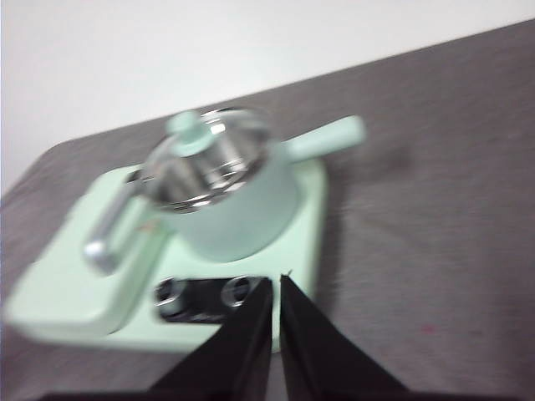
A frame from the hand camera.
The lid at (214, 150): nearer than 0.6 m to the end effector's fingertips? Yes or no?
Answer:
Yes.
